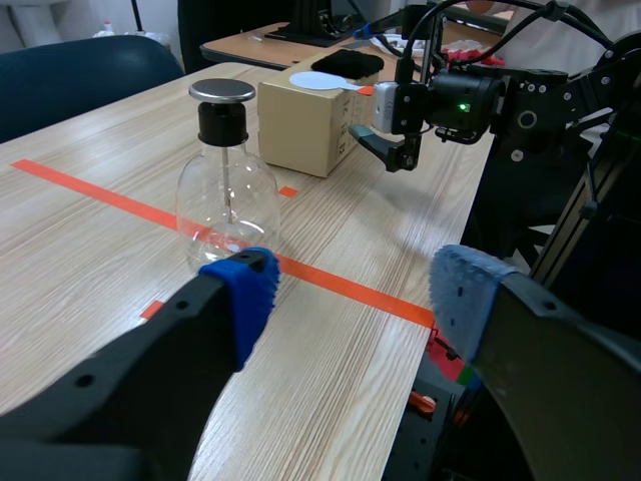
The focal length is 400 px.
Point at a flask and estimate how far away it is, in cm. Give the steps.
Pixel: (227, 202)
Opposite edges: (180, 174), (272, 174)
Span in pixels = 272 - 180 = 92 px
Physical span ≈ 7.9 cm
Distance from the camera = focal length · physical span / span in pixels = 400 · 7.9 / 92 = 34.3 cm
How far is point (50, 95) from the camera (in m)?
0.602
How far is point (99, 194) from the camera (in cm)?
44.5
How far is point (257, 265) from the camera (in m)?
0.120
